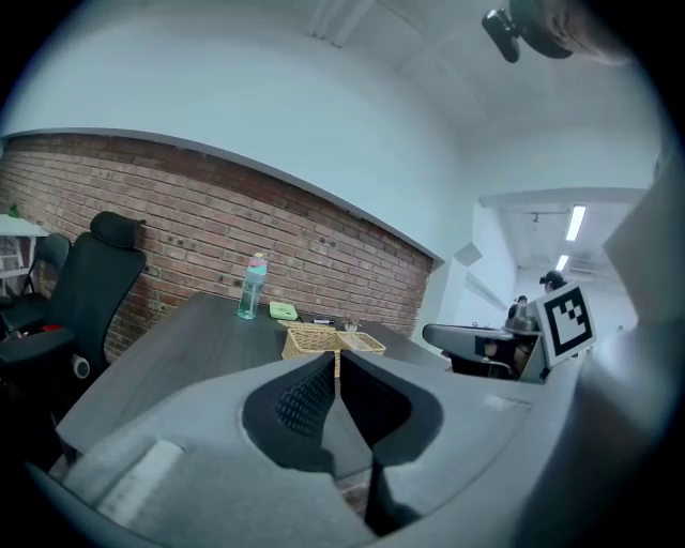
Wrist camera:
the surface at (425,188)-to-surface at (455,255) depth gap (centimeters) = 18
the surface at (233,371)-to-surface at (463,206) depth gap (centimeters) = 98
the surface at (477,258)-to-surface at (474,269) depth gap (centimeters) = 36
